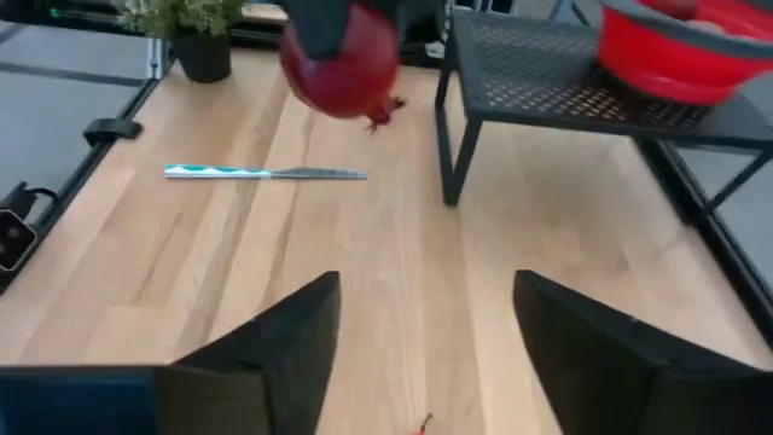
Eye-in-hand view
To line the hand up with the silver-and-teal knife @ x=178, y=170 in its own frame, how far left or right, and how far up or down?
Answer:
left: 24.9 cm, down: 4.8 cm
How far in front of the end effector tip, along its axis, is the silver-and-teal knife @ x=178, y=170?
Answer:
33.5 cm
